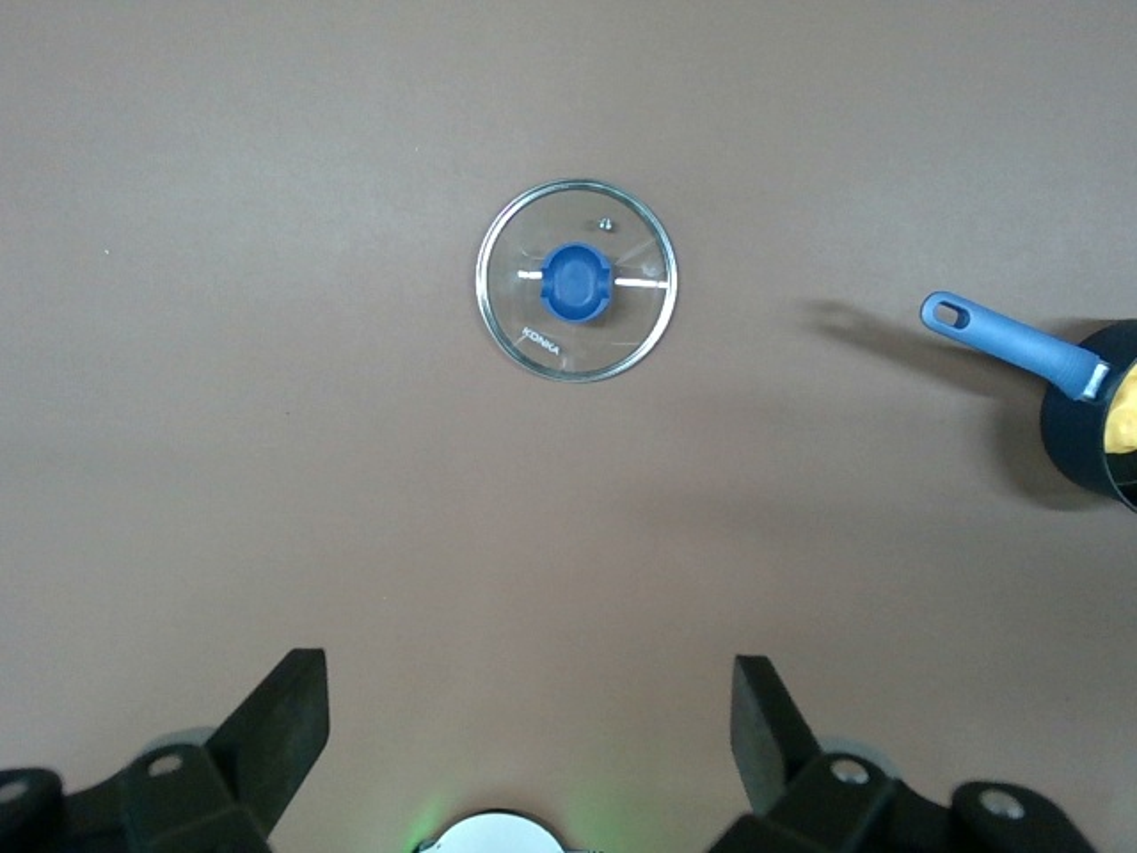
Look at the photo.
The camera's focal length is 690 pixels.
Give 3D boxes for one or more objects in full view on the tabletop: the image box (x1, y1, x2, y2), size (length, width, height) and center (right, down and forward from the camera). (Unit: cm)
- glass pot lid: [476, 179, 677, 382], [16.8, 16.8, 6.1], [0.6, -11.9, 57.1] cm

